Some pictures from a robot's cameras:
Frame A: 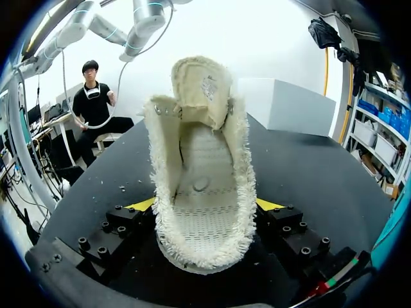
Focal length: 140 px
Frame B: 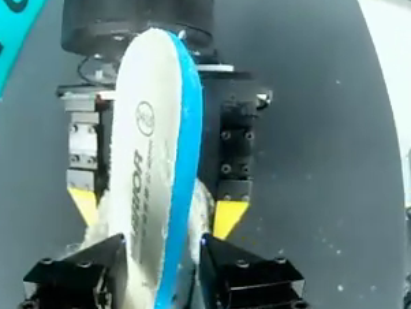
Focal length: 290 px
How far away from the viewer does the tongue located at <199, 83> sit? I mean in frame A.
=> The tongue located at <199, 83> sits about 0.157 m away.
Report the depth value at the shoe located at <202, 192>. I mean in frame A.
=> Somewhere near 0.136 m.
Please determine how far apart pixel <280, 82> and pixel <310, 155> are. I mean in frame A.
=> 0.194 m
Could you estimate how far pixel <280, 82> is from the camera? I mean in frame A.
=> About 0.276 m from the camera.
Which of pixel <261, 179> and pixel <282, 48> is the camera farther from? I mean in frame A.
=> Pixel <282, 48> is the more distant one.
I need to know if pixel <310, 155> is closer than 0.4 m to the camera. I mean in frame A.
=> yes
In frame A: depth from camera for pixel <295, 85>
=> Looks like 0.276 m.
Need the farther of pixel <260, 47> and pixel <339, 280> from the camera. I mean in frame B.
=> Pixel <260, 47> is further.
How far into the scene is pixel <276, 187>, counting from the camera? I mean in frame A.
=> It's roughly 0.155 m from the lens.
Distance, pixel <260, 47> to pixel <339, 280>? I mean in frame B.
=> About 0.219 m apart.
